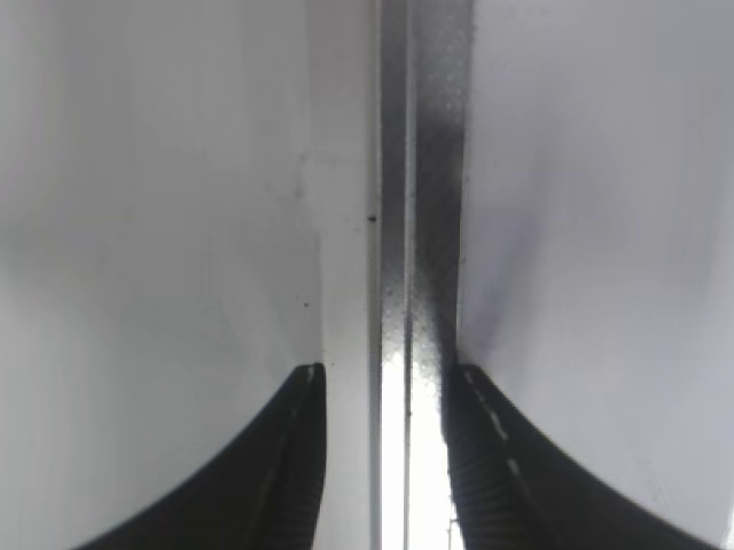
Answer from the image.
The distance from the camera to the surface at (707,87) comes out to 0.102 m.
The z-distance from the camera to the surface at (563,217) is 0.110 m.
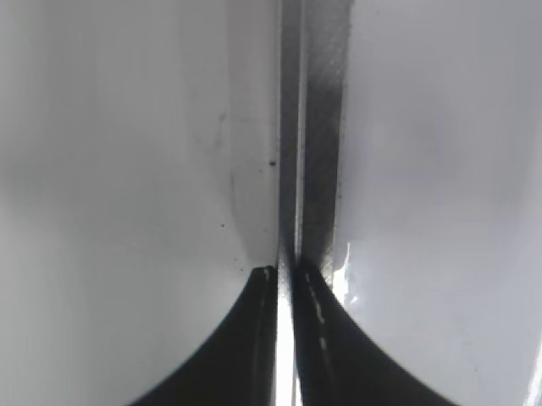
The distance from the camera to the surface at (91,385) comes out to 0.136 m.
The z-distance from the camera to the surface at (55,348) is 0.129 m.
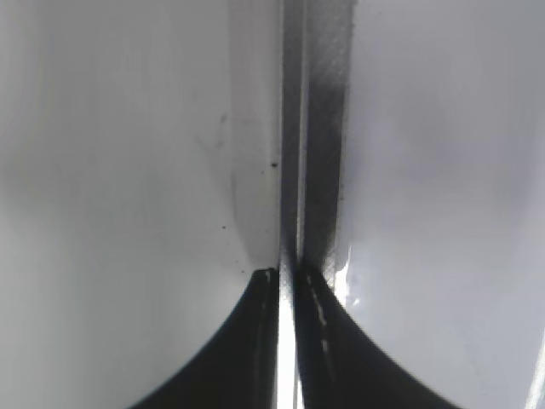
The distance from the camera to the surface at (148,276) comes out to 0.126 m.
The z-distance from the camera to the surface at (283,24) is 0.102 m.
